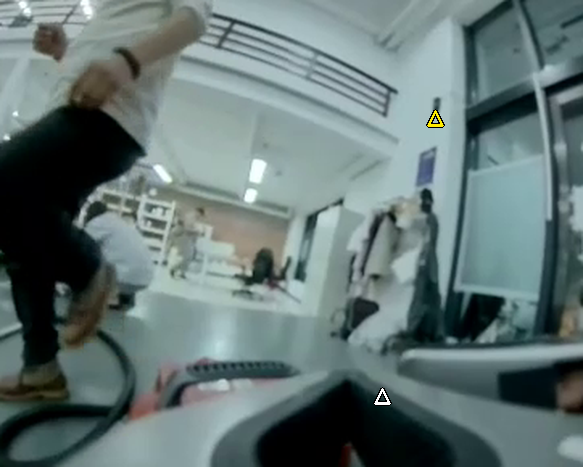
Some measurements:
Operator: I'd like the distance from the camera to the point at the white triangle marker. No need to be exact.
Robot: 7 centimeters
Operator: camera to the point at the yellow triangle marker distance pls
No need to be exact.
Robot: 233 centimeters
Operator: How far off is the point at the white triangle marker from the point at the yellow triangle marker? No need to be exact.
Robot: 309 centimeters
